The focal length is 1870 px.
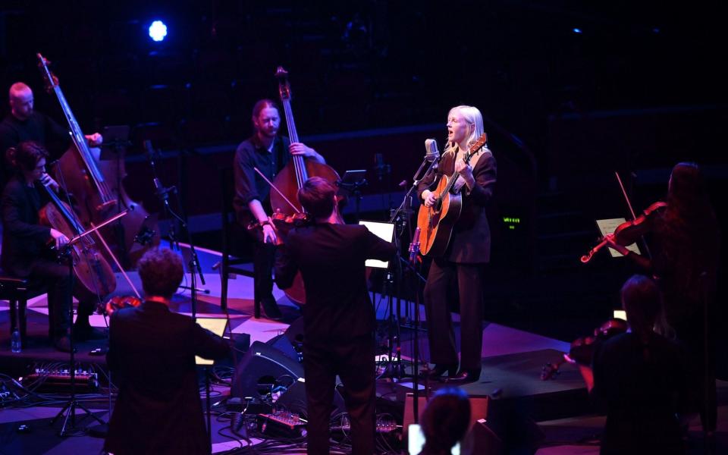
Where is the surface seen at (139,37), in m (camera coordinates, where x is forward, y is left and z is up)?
(21.84, 2.62, 2.22)

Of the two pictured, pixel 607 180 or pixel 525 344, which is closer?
pixel 525 344

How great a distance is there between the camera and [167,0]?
75.5 ft

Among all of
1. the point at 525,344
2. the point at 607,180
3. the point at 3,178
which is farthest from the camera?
the point at 607,180

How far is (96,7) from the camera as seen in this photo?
2202 centimetres

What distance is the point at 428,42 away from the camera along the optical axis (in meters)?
25.3

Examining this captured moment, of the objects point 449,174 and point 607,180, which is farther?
point 607,180

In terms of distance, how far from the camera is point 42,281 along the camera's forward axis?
12453 mm

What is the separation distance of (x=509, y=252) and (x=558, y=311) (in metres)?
3.07

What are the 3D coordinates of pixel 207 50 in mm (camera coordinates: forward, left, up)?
(22547, 1887, 2134)

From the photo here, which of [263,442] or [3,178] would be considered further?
[3,178]

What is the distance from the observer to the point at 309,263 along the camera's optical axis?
328 inches

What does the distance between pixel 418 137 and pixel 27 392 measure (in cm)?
1226

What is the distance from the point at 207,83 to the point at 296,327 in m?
9.89

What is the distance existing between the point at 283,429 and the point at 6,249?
2904mm

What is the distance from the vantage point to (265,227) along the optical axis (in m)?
13.3

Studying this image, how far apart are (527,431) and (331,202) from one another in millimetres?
1569

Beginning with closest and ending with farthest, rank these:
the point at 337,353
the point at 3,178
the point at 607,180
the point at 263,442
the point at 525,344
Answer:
the point at 337,353, the point at 263,442, the point at 525,344, the point at 3,178, the point at 607,180

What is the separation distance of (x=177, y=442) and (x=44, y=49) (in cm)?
1348

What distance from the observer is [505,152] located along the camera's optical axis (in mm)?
21719

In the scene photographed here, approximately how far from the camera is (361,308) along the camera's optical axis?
8.44 meters

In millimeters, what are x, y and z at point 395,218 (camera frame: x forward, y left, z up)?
(10766, -181, 55)

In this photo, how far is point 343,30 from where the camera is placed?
24937 mm
